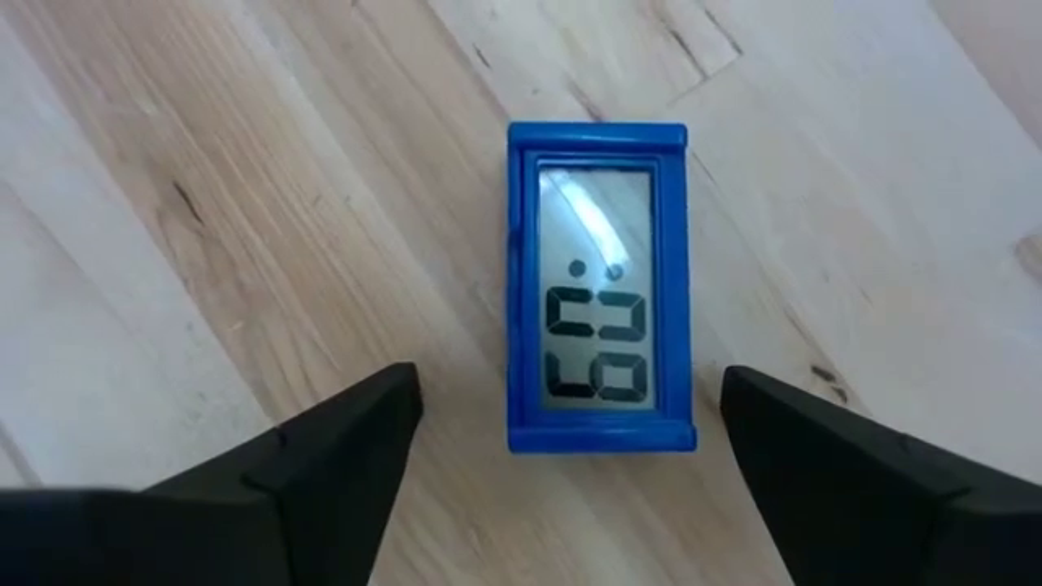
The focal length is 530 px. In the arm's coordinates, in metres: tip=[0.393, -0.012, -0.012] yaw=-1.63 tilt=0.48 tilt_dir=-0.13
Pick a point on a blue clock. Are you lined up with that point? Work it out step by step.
Blue clock: at (598, 285)
Going straight down, the gripper lands at: (572, 387)
Gap right in the image ≈ 0.002 m
Gap up in the image ≈ 0.018 m
Image right, in the arm's axes = (cos(yaw), sin(yaw)) = (cos(-1.63), sin(-1.63)) = (-0.059, -0.998)
Image up, in the arm's axes = (-sin(yaw), cos(yaw)) = (0.998, -0.059)
Move = gap right × image right + gap up × image up = 0.002 × (-0.059, -0.998) + 0.018 × (0.998, -0.059) = (0.018, -0.003) m
Target = tip + move = (0.393, -0.012) + (0.018, -0.003) = (0.411, -0.015) m
Distance to move = √(0.018² + (-0.003)²) = 0.018 m
Lined up (within 0.02 m)? 0.018 < 0.02, so yes
